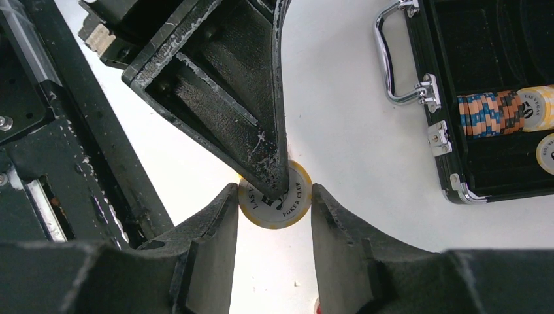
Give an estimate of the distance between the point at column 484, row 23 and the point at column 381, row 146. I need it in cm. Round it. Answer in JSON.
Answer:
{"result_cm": 17}
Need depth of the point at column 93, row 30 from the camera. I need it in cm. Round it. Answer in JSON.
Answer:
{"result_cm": 9}
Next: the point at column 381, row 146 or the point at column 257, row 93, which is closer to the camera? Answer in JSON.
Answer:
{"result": "point at column 257, row 93"}
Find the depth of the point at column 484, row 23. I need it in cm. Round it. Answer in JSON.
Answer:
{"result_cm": 29}
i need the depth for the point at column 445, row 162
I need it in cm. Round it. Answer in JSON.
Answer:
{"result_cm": 25}
